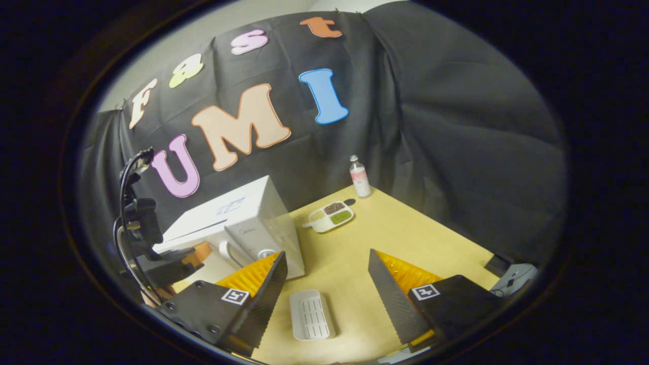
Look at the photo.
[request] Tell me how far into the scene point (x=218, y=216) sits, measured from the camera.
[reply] 30.8 centimetres.
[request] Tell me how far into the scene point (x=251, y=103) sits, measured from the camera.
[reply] 51.6 centimetres.
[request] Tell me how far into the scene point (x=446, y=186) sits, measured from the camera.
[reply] 68.7 centimetres.
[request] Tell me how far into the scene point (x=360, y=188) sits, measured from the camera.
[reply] 61.8 centimetres.
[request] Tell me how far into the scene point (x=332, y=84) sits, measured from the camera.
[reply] 57.9 centimetres.
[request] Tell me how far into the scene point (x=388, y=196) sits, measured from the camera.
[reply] 58.6 centimetres.
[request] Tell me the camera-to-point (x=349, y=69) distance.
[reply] 56.6 centimetres.
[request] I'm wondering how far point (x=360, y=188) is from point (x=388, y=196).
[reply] 11.7 centimetres.
